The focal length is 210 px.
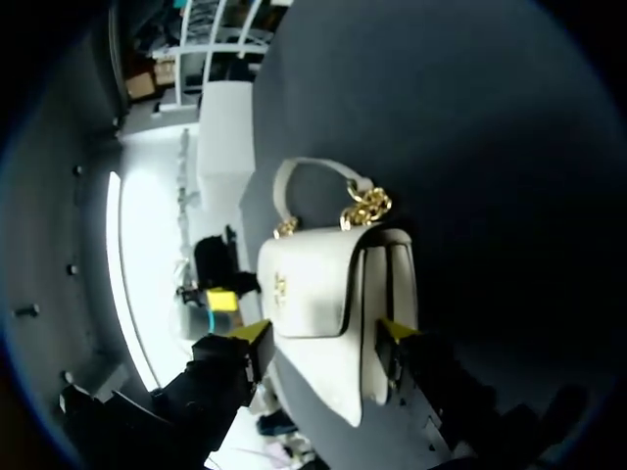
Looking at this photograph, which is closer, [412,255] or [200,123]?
[412,255]

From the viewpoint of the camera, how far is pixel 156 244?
2077 millimetres

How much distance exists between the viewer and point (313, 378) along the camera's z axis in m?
0.15

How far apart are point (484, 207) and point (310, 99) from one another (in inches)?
8.61

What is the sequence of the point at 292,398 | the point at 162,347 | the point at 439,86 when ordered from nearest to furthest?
the point at 439,86 < the point at 292,398 < the point at 162,347

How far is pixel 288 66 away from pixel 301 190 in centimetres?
22.7

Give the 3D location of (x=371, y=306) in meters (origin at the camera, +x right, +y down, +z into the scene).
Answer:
(0.026, 0.035, 0.108)

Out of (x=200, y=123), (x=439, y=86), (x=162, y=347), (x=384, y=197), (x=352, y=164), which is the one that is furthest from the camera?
(x=162, y=347)

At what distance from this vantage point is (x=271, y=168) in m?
0.34

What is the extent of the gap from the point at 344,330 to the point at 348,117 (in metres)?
0.16

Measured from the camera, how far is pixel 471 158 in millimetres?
79

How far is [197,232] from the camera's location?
229.4cm

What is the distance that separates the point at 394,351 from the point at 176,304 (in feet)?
1.67

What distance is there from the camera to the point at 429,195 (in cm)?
10.7

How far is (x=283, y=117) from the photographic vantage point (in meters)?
0.28

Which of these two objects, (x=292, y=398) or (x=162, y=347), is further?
(x=162, y=347)

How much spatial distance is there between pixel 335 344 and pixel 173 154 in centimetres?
336.2

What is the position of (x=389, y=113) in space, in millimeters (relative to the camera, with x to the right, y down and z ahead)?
(45, -90, 118)

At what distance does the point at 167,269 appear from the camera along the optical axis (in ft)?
6.98

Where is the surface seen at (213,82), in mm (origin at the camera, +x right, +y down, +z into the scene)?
(-312, -453, 392)

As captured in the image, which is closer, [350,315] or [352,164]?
[350,315]

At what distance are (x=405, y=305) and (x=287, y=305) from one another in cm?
9.6

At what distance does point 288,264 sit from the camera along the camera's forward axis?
0.544ft
